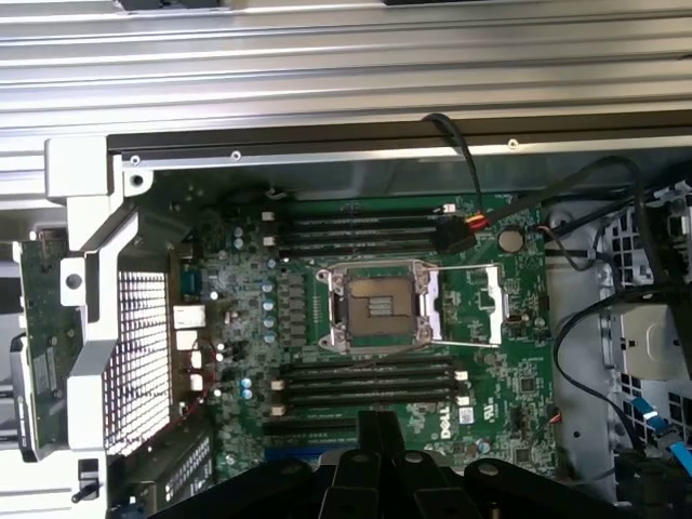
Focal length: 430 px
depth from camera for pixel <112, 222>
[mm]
215 mm
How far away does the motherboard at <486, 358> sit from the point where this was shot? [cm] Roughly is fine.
35 cm
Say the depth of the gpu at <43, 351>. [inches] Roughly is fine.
12 in
